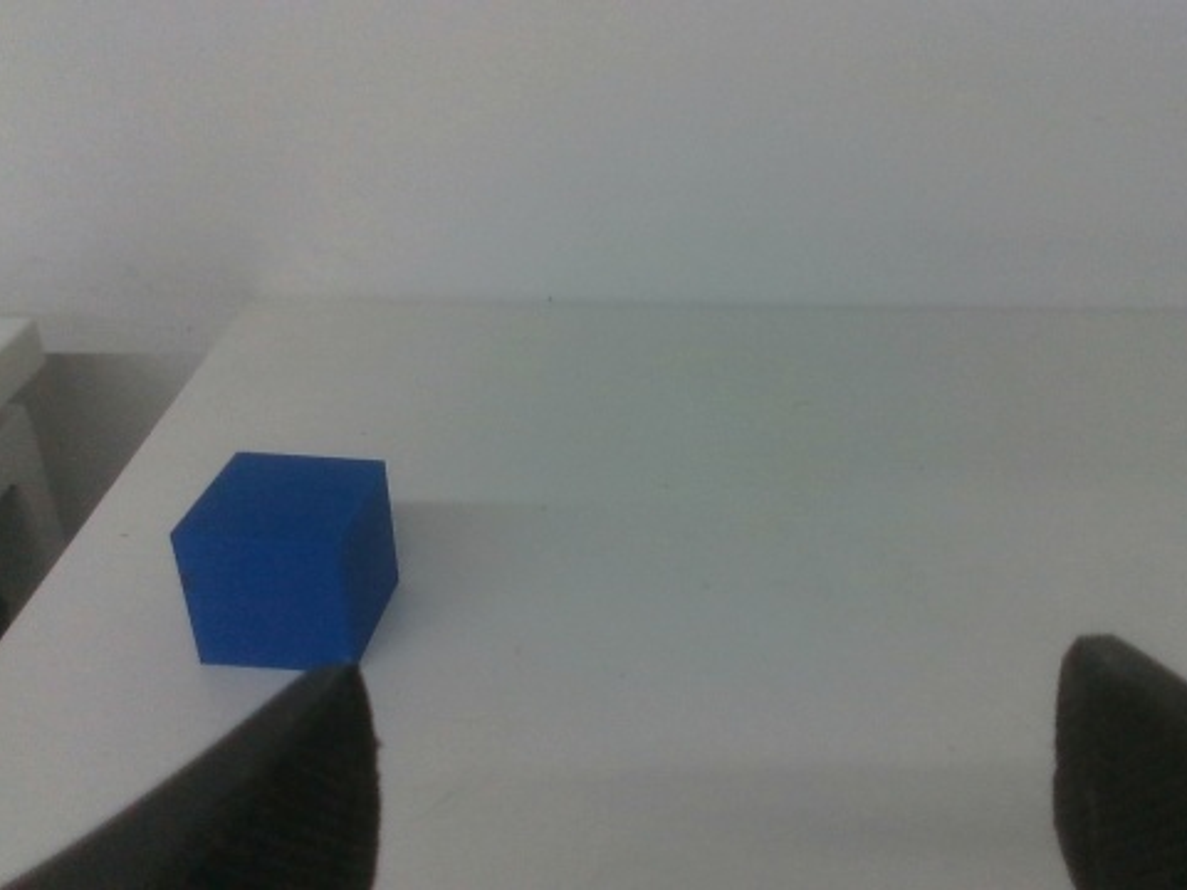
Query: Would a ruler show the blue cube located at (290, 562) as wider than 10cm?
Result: no
